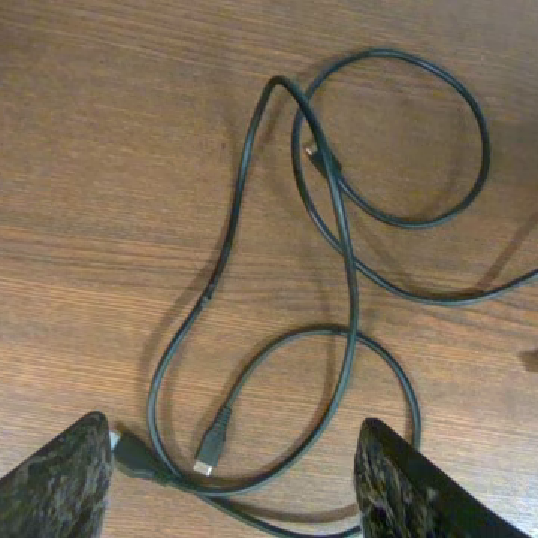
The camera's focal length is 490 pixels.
Input: How far must the jaws travel forward to reach the level of the small plug at (214, 440)? (in mm) Digits only.
Output: 172
Input: Operator check: the small plug at (214, 440) left or right of TCP?
Output: left
